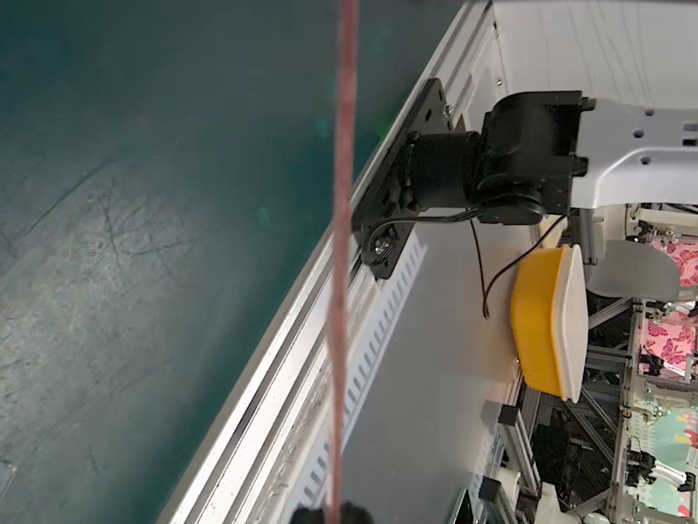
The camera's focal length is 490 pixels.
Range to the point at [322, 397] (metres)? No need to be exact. 0.37 m.
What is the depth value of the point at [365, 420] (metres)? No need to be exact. 0.43 m.
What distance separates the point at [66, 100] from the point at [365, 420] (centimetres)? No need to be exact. 32 cm.
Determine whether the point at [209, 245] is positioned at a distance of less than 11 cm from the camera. No.
